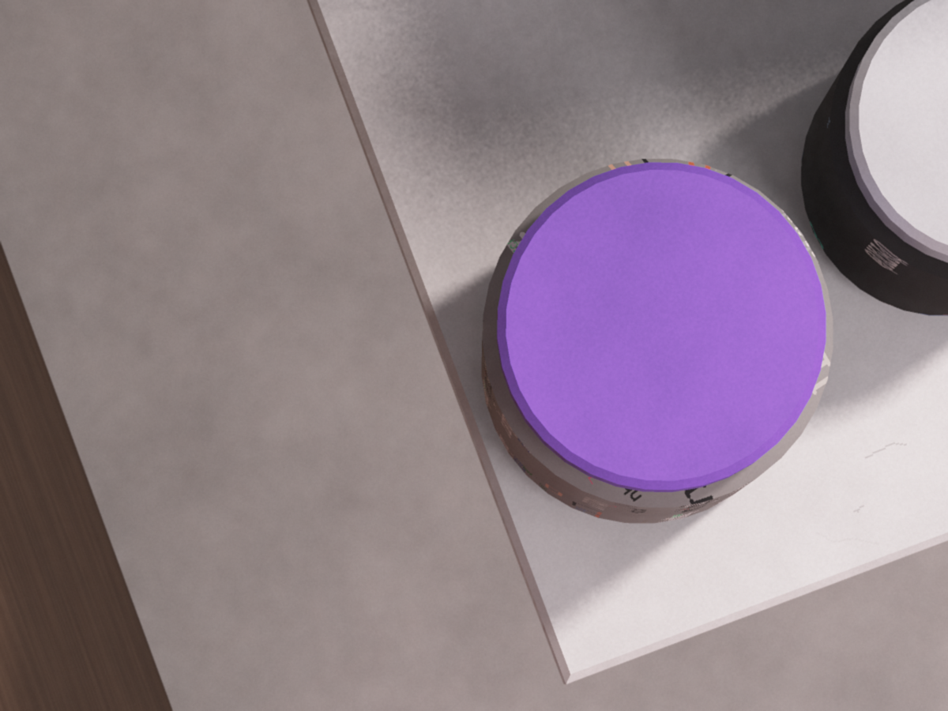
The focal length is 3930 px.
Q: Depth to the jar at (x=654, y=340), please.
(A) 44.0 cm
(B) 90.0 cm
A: (B) 90.0 cm
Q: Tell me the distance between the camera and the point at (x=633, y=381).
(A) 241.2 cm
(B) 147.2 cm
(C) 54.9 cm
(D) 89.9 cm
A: (D) 89.9 cm
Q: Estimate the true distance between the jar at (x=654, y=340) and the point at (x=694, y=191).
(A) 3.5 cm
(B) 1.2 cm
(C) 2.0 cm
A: (A) 3.5 cm
